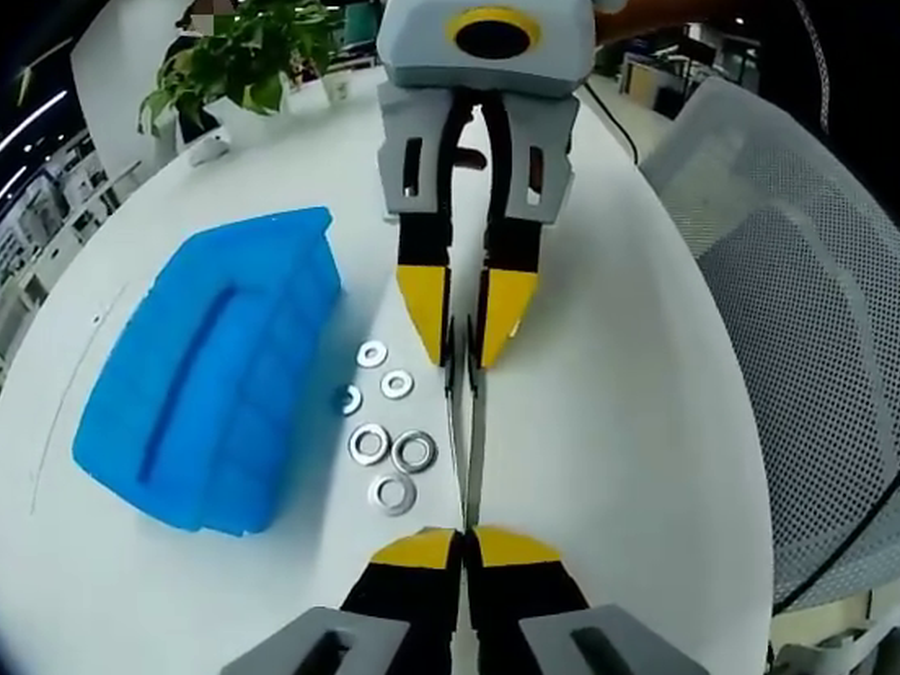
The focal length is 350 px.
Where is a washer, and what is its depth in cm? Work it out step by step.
Pixel: (413, 437)
Endpoints: (392, 452), (436, 452)
Size in the image = 436 - 392 = 44 px
Real size ≈ 1.9 cm
Distance from the camera = focal length × real size / size in the image = 350 × 1.9 / 44 = 15.1 cm
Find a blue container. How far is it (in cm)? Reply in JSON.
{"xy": [185, 429], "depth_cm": 14.8}
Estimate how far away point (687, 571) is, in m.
0.105
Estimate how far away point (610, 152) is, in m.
0.326
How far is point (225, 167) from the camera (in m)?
0.405
